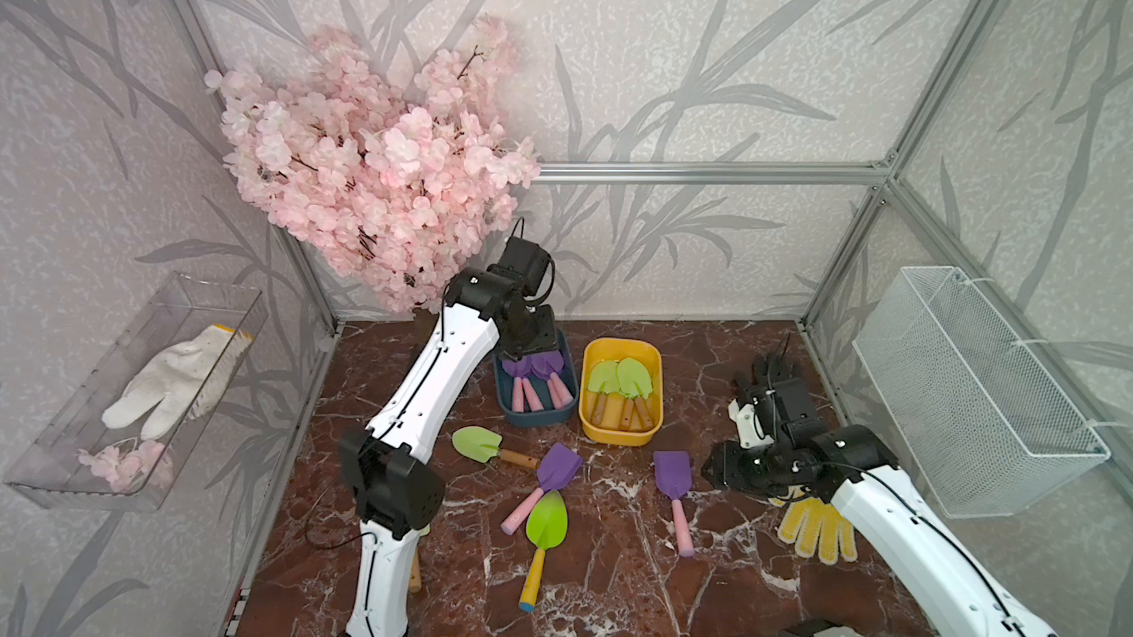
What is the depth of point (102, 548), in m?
0.65
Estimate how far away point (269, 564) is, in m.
0.87
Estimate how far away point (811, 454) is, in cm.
54.4
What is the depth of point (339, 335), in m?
1.22
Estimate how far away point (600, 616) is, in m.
0.81
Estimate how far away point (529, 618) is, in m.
0.81
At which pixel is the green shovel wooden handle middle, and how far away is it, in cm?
(624, 369), 111.8 cm
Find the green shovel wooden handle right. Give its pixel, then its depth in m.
(640, 374), 1.112 m
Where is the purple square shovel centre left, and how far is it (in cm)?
(521, 371), 111.4 cm
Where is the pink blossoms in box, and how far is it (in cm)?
(151, 465), 56.9 cm
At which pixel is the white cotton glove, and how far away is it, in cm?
(187, 376), 71.1 cm
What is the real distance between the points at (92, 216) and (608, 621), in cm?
91.1
